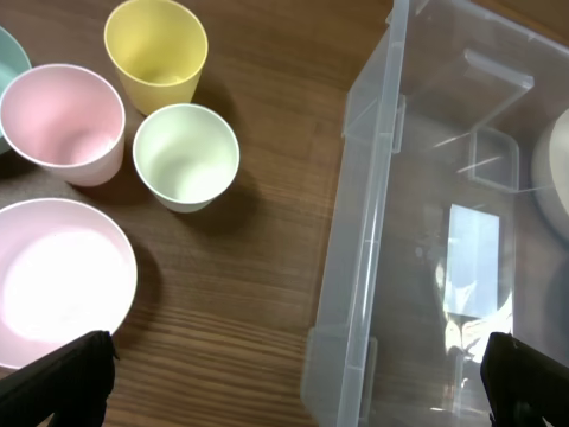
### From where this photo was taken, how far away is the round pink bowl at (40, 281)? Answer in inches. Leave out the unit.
12.4

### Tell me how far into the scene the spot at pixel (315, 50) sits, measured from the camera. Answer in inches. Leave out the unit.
17.2

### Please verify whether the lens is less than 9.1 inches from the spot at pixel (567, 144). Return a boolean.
false

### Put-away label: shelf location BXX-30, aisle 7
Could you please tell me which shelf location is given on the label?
The shelf location is BXX-30.

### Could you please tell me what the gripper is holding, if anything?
Nothing

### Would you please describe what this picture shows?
Several pastel cups and a round pink dish sit on a wooden surface beside a clear plastic bin, with two dark gripper fingers at the bottom edge.

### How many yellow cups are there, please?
One yellow cup

